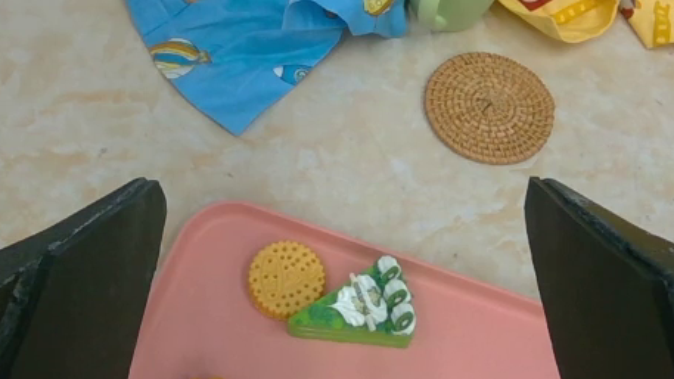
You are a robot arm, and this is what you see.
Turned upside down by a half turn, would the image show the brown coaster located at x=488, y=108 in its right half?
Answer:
no
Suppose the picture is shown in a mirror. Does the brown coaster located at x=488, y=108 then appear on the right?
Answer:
no
